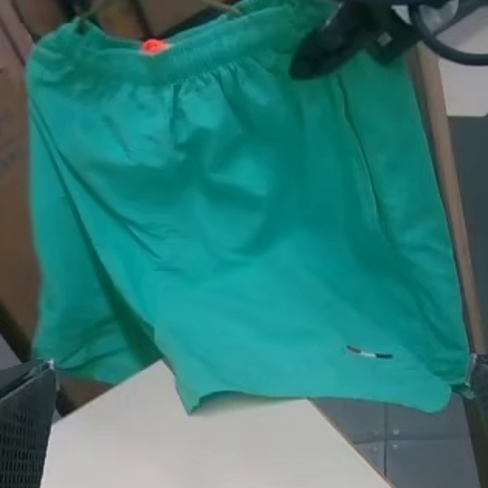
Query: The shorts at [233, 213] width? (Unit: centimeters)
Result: 32.7 centimeters
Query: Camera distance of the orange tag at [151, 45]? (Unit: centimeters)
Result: 47.5 centimeters
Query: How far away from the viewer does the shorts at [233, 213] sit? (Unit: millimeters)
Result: 518 millimeters
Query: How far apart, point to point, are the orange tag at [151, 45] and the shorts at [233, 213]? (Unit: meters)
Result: 0.146 meters
